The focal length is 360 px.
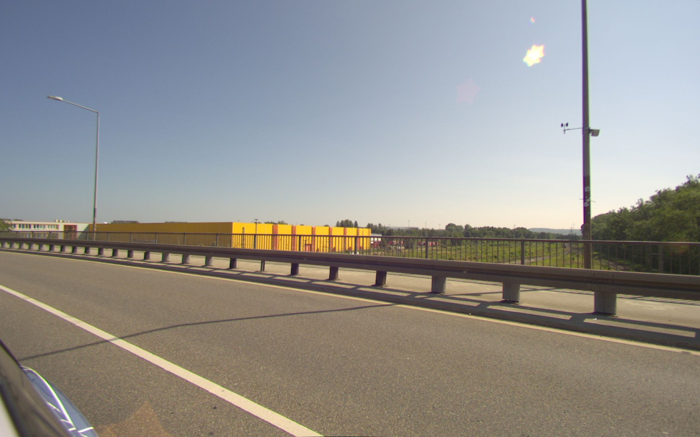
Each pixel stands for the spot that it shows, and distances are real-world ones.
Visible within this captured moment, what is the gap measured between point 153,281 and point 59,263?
27.1 ft

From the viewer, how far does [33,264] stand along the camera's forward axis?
14.7 meters

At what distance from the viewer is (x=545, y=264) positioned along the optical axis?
27.2 ft

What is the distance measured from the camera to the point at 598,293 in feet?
16.9

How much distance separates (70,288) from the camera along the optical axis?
874 centimetres

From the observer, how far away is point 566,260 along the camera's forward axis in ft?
26.0

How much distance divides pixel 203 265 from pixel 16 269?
638cm

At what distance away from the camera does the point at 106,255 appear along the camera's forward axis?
1811 centimetres

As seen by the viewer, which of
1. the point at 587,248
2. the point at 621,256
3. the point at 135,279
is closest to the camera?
the point at 621,256

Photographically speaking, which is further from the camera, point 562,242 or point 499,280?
point 562,242

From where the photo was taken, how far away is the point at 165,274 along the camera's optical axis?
1152 cm

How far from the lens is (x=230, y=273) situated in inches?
426

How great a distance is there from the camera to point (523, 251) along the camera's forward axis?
8.66 m

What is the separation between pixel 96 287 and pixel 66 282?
1554 mm

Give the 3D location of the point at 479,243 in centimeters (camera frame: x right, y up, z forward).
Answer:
(342, -66, 924)

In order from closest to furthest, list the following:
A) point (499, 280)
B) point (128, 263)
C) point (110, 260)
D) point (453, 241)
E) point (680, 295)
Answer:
1. point (680, 295)
2. point (499, 280)
3. point (453, 241)
4. point (128, 263)
5. point (110, 260)

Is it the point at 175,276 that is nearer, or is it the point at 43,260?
the point at 175,276

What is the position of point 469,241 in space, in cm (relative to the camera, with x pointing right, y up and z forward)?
(322, -60, 934)

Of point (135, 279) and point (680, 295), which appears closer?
point (680, 295)

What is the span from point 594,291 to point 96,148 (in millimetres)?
26811

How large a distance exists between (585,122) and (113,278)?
1310 cm

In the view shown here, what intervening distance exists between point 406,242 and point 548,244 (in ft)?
12.1

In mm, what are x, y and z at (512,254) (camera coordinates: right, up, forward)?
(4033, -874, 8746)
